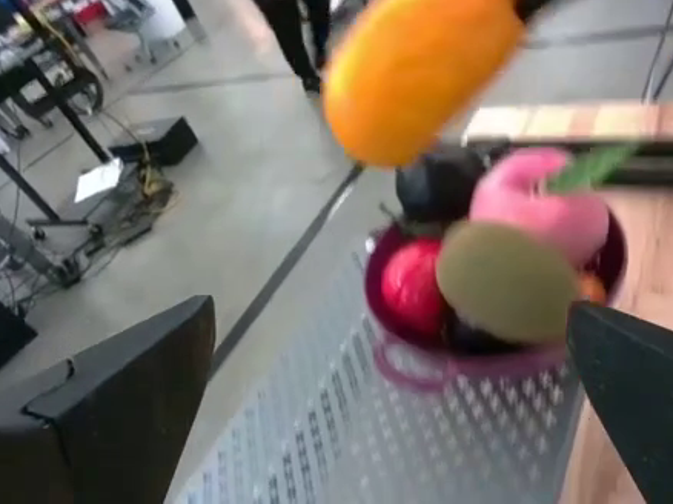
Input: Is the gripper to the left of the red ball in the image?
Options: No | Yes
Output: Yes
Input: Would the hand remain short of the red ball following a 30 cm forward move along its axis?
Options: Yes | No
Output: No
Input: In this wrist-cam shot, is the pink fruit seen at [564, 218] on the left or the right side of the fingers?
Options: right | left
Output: right
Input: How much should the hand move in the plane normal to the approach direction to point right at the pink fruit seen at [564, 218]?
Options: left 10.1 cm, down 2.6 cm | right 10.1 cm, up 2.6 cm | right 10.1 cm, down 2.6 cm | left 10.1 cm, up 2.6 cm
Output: right 10.1 cm, down 2.6 cm
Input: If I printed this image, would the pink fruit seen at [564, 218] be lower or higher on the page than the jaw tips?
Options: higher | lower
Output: higher
